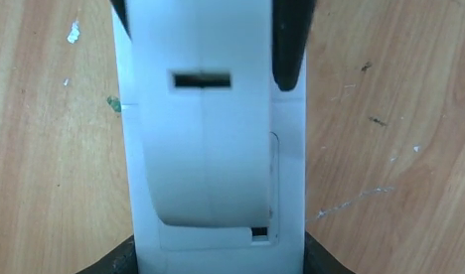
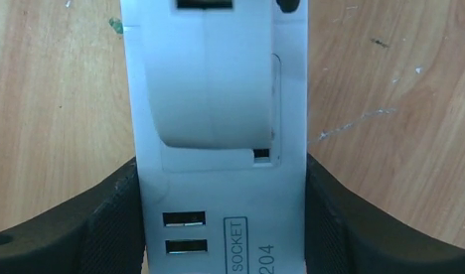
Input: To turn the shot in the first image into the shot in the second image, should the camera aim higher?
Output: No
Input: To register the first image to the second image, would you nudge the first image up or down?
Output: Up
